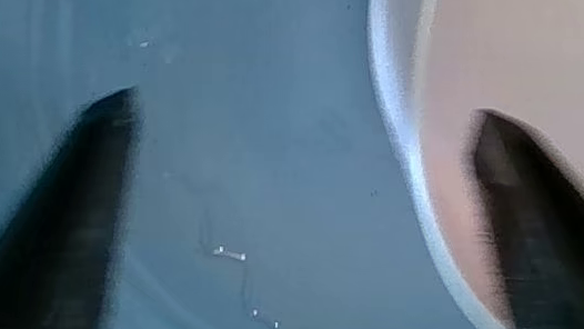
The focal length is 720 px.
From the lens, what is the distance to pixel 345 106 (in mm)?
149

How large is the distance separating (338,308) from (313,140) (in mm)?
40

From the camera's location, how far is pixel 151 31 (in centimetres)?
13.0

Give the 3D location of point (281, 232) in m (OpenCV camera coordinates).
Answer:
(-0.002, 0.014, 0.153)

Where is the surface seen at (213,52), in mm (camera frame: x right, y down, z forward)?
(-15, -21, 136)

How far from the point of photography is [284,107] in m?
0.144

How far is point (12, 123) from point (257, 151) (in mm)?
48

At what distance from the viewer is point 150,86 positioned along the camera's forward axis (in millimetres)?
133

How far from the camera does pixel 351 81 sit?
147 millimetres

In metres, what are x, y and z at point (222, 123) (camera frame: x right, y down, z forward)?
(-0.014, -0.008, 0.141)

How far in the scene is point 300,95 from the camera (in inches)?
5.69

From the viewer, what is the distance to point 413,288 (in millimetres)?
168

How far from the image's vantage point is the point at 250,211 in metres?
0.149

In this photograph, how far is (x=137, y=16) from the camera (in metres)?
0.129
